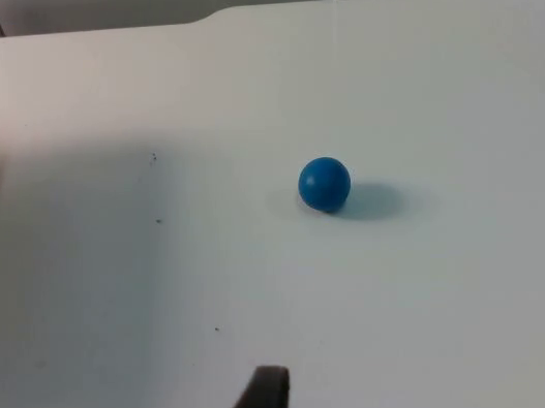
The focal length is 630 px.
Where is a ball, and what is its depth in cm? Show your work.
Location: (324, 184)
Edges: (317, 209), (332, 158)
Apparent size = √((332 − 317)² + (209 − 158)²) = 53 px
Actual size ≈ 4.4 cm
Distance = focal length × actual size / apparent size = 630 × 4.4 / 53 = 52.3 cm
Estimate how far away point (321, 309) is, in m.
0.466
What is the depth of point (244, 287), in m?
0.481
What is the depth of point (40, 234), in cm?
52.1
